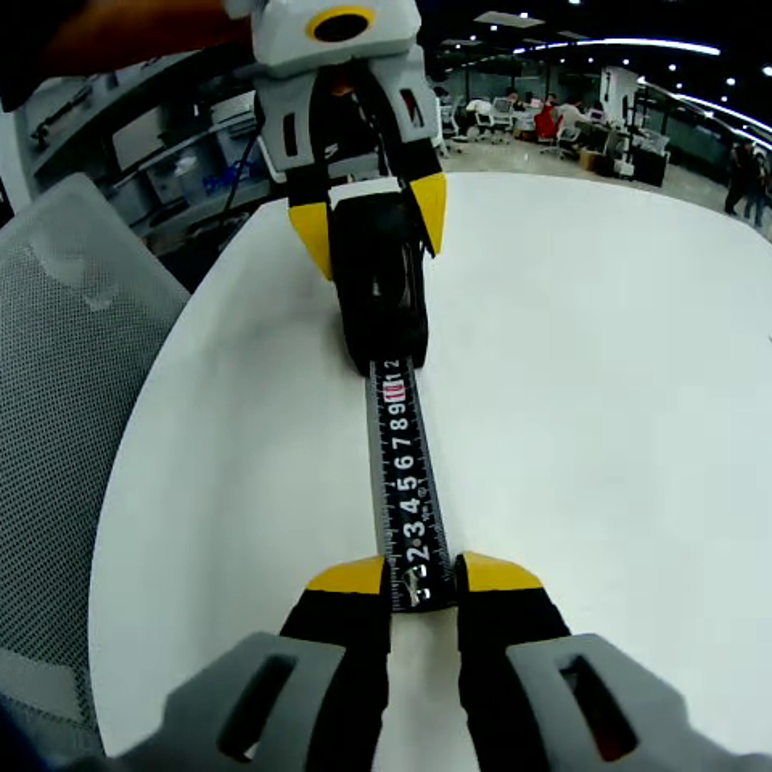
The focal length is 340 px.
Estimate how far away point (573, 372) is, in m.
0.187
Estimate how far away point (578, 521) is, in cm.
13.2
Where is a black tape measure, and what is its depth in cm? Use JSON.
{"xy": [418, 558], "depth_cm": 11.6}
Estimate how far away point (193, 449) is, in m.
0.162
